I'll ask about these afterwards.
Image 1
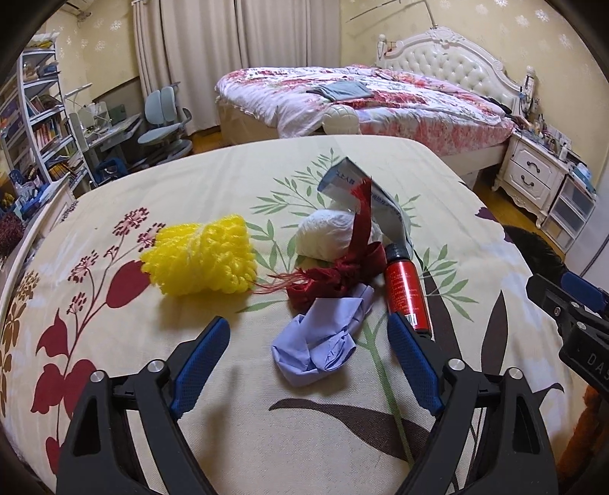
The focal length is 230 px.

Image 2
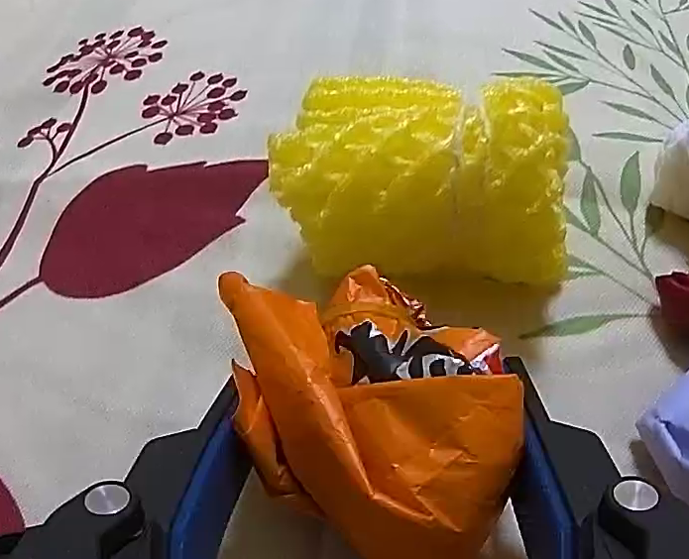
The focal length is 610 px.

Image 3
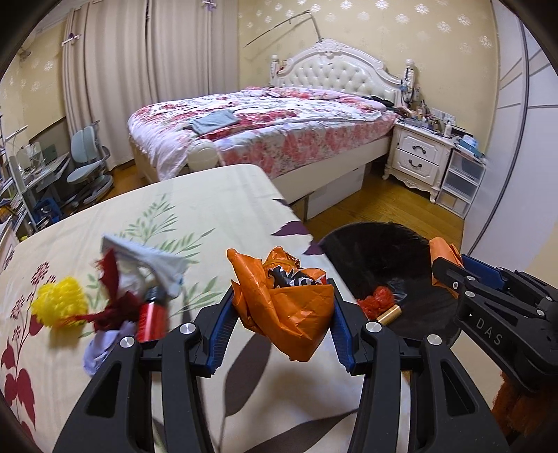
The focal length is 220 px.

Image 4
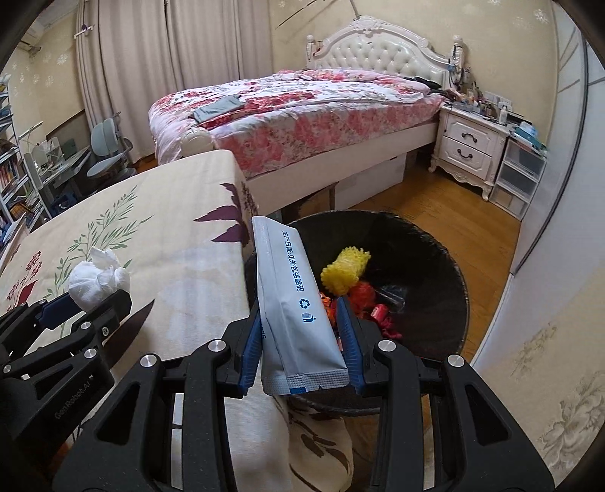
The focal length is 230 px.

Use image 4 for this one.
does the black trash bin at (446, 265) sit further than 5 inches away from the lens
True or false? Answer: True
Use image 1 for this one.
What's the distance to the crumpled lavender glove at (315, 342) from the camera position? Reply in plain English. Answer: Depth: 4.6 inches.
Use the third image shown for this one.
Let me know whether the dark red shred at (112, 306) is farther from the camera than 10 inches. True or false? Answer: False
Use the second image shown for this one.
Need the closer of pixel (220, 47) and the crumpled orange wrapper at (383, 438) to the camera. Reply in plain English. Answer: The nearer one is the crumpled orange wrapper at (383, 438).
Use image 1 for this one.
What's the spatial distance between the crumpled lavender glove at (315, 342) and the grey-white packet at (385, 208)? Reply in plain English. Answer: Estimated: 3.9 inches.
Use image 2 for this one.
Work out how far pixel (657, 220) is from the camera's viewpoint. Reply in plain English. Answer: Close to 6.5 inches.
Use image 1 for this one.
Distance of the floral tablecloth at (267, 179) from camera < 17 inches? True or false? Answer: True
